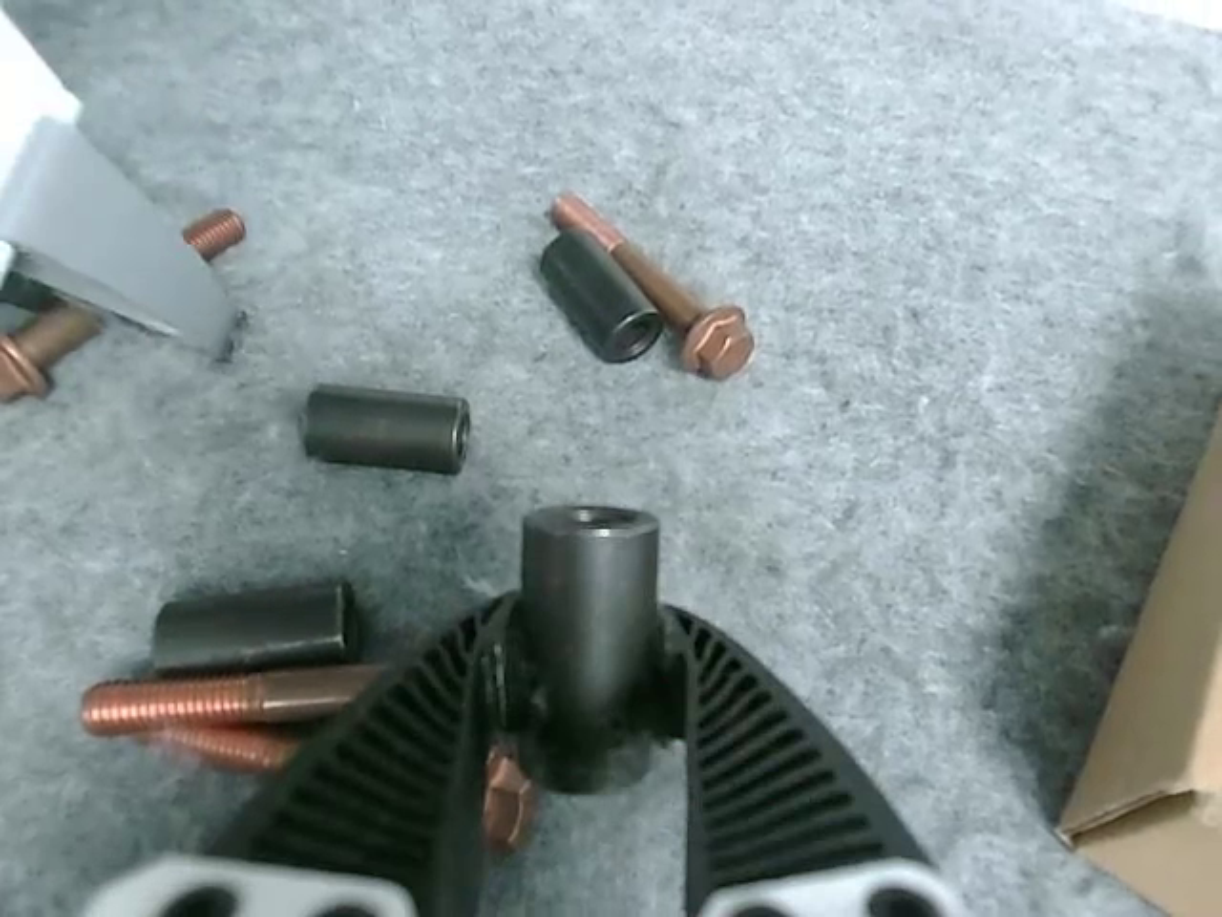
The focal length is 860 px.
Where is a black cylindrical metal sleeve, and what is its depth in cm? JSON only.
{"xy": [409, 430], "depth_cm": 18.5}
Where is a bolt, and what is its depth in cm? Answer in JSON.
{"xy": [718, 344], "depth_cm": 20.8}
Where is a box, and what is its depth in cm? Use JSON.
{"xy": [1142, 812], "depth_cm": 14.1}
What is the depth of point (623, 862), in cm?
15.4
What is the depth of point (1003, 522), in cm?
20.1
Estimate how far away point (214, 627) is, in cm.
15.7
